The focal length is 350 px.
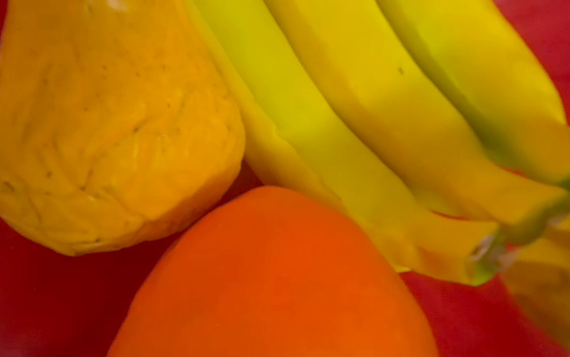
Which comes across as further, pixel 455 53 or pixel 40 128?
pixel 455 53

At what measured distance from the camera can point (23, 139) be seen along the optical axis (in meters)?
0.069

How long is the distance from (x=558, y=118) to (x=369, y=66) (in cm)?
5.7

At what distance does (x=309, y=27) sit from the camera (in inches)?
4.08

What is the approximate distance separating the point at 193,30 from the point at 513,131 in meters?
0.095

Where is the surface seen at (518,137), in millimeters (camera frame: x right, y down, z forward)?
(68, -11, 103)

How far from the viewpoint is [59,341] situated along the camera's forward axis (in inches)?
4.21

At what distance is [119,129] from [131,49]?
17 millimetres

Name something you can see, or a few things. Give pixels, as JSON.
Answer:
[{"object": "orange", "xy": [265, 337]}]

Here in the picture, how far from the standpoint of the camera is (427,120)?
10.9 cm

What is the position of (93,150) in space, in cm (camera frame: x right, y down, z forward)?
(-3.9, -0.5, 7.1)

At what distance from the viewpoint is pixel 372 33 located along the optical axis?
0.107 m

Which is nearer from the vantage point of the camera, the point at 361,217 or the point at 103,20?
the point at 103,20

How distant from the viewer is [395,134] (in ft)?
0.355

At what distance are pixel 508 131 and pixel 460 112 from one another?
0.046ft

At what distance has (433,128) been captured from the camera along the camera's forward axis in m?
0.109

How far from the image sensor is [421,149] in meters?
0.108
